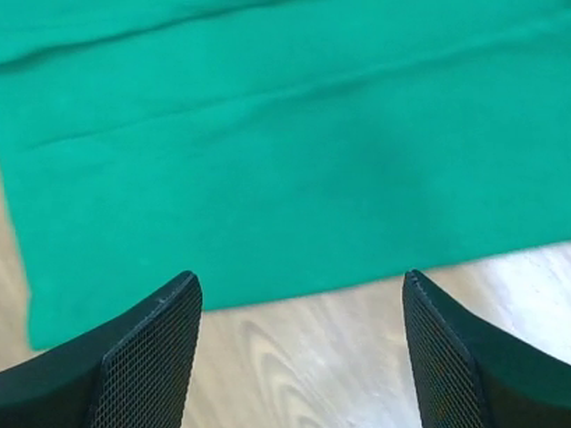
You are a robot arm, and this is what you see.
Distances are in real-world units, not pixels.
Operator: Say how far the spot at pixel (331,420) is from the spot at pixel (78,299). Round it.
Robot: Best guess: 0.17 meters.
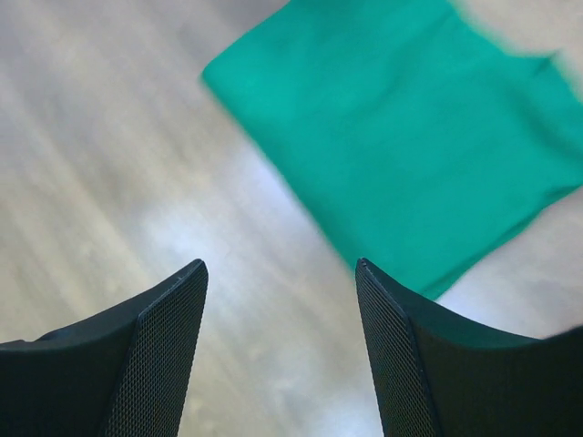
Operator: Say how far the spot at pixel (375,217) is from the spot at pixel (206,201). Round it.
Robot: Best guess: 0.15 meters.
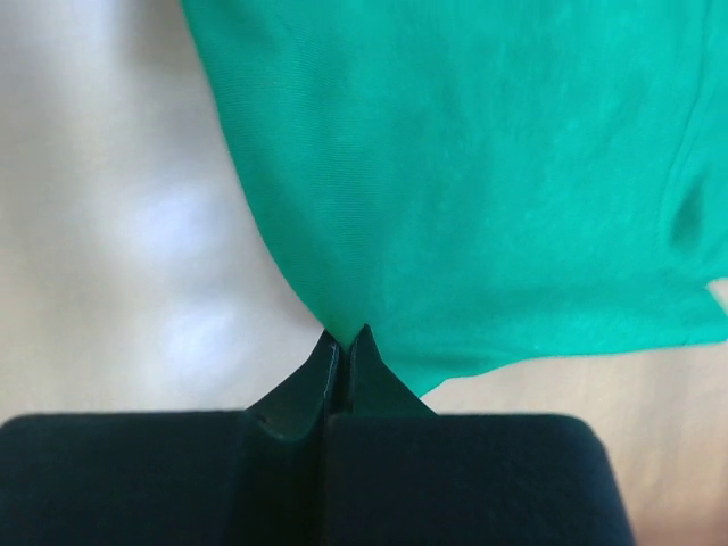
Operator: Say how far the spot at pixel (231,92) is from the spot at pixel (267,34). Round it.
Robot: Best guess: 0.02 meters.
